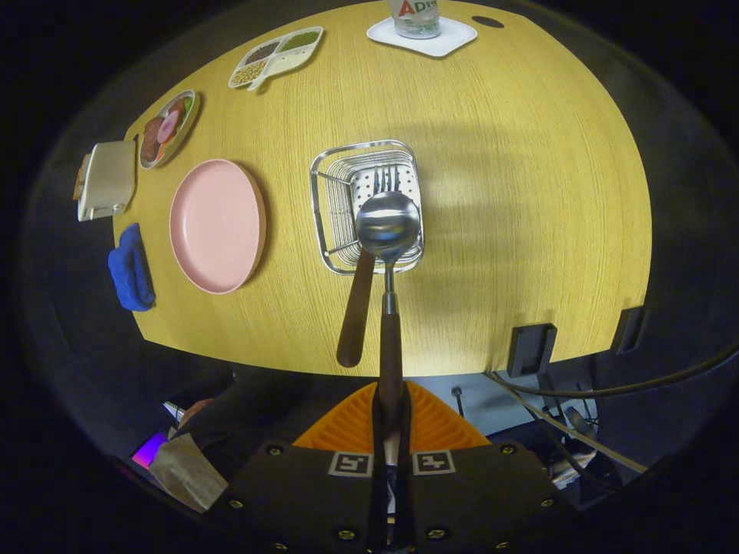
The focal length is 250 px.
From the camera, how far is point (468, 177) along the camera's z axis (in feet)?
0.720

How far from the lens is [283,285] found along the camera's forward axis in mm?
305

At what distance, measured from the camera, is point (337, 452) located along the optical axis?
0.065 metres

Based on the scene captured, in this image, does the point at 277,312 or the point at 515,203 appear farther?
the point at 277,312

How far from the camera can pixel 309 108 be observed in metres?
0.232

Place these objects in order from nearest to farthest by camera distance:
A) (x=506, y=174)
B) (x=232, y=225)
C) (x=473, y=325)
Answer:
(x=506, y=174) < (x=473, y=325) < (x=232, y=225)

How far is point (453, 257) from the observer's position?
0.246m

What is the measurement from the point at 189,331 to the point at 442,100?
598 millimetres

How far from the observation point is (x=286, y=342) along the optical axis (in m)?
0.327

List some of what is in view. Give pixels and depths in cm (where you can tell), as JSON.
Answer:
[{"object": "spoon", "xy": [388, 225]}, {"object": "divided tray", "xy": [275, 54]}, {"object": "wooden table", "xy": [533, 192], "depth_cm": 20.5}, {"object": "white coaster", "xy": [429, 48]}, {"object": "cream box", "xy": [106, 179]}, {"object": "fork", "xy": [358, 304]}]

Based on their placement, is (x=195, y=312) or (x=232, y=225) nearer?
(x=232, y=225)

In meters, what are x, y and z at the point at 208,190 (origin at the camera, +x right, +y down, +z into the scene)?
(-0.244, -0.147, 0.288)

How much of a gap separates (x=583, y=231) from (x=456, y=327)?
0.670 ft

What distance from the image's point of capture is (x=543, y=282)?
8.92 inches

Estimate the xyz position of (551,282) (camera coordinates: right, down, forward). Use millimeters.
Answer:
(203, 7, 224)

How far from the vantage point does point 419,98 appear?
7.98 inches

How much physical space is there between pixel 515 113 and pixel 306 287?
34.8 centimetres

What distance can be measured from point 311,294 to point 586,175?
0.378 meters
